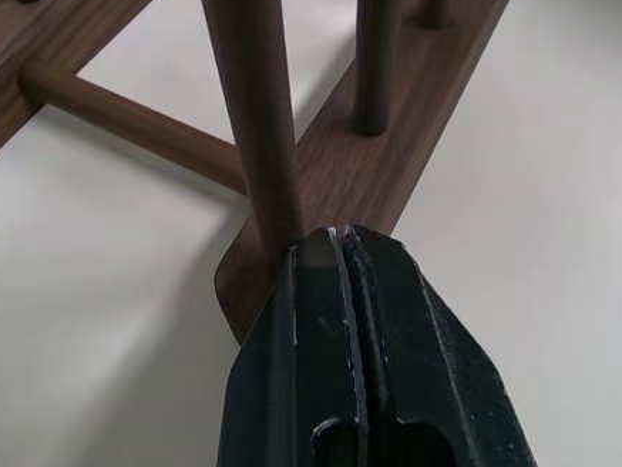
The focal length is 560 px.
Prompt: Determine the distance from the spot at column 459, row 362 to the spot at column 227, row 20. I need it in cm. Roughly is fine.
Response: 5

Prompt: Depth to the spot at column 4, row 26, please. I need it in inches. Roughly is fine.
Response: 6

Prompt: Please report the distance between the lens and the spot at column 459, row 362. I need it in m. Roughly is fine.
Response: 0.07

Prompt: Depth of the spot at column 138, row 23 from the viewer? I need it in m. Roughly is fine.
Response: 0.19

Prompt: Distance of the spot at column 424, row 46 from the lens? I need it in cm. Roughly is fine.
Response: 14

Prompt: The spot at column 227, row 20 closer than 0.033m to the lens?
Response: no

